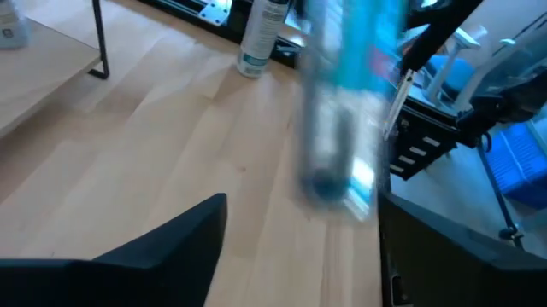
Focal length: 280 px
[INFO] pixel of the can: [342, 101]
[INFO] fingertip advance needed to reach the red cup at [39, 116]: no red cup in this image
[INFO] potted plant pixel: not visible
